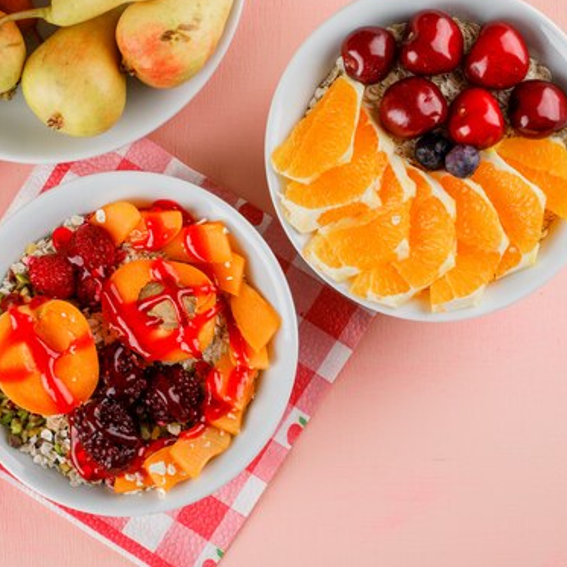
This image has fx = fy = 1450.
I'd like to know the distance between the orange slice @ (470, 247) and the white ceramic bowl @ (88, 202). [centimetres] 16.2 centimetres.
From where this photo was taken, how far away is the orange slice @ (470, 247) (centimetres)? 59.2 centimetres.
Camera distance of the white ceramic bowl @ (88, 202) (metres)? 0.621 metres.
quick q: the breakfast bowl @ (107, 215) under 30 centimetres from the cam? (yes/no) No.
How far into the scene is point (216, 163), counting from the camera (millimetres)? 652 millimetres.
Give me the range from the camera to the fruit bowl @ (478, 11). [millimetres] 602 millimetres.
